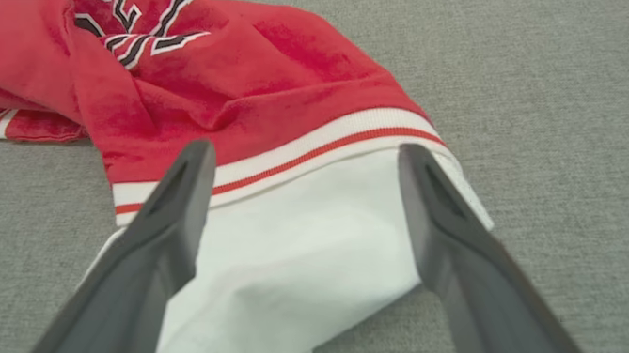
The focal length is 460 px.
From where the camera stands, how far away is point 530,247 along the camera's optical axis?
166mm

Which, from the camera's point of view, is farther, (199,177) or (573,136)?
(573,136)

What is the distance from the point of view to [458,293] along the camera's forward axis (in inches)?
3.10

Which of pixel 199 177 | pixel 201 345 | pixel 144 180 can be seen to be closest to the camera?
pixel 199 177

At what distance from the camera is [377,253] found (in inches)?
6.09

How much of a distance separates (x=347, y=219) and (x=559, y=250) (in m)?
0.072

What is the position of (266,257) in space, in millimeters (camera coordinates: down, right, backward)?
(27, -16, -159)

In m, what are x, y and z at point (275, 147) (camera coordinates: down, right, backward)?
(-0.011, -0.015, -0.181)

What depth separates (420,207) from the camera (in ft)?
0.300

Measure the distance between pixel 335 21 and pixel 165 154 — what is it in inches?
5.29

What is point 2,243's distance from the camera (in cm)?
19.7

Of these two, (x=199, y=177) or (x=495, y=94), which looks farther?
(x=495, y=94)

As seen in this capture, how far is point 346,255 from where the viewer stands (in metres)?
0.154

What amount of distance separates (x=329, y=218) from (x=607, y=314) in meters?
0.090

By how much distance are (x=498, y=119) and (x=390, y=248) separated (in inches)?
3.36

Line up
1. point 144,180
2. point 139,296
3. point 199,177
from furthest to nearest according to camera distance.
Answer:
1. point 144,180
2. point 199,177
3. point 139,296

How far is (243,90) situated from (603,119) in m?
0.149

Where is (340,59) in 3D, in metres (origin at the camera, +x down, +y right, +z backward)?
(-0.049, 0.011, -0.194)

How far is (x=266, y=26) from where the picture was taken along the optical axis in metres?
0.203

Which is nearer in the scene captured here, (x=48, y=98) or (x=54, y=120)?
(x=48, y=98)

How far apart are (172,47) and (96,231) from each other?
0.279ft

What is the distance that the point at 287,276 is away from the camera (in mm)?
152

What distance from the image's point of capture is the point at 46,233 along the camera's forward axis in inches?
7.73
